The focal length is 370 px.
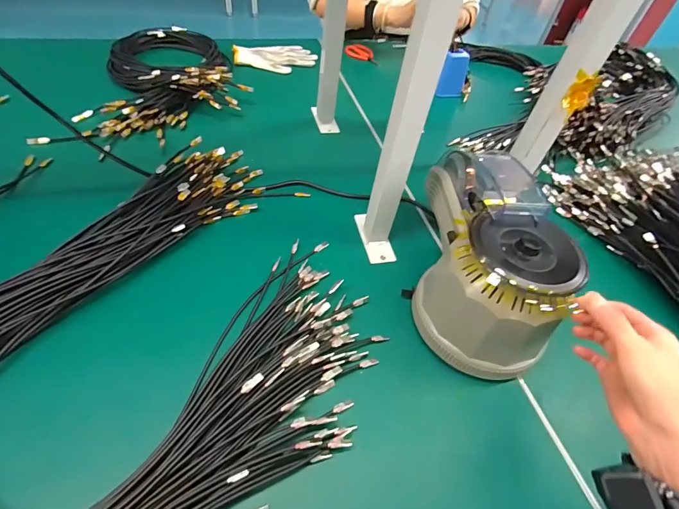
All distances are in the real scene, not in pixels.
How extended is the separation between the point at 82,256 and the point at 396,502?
0.451 metres

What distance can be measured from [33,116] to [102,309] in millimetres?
516

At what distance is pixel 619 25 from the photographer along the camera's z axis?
37.0 centimetres

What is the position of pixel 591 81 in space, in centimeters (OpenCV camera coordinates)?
(27.9, -19.2, 40.8)

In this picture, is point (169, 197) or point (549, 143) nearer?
point (549, 143)

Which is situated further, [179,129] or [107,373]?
[179,129]

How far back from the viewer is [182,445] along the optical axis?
0.328m

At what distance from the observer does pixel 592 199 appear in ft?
2.120

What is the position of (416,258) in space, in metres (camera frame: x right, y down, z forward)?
(0.113, 0.005, 0.539)

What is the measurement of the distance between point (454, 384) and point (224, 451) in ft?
0.828

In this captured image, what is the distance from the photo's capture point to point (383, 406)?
0.413m

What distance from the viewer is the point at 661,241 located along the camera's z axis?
55.3 centimetres

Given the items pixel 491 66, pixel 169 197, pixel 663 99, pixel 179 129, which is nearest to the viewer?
pixel 169 197

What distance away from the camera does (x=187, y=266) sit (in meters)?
0.521

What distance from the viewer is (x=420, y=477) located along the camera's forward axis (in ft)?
1.261

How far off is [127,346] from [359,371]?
29.6 cm

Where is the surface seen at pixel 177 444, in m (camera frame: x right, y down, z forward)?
(-0.144, 0.169, 0.327)

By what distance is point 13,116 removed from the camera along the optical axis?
0.679m

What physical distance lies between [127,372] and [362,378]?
298 millimetres

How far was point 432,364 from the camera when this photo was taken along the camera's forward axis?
0.433m

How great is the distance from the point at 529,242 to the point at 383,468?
10.88 inches

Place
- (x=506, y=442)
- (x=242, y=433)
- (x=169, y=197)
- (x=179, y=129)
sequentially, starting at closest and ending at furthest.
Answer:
(x=242, y=433)
(x=506, y=442)
(x=169, y=197)
(x=179, y=129)
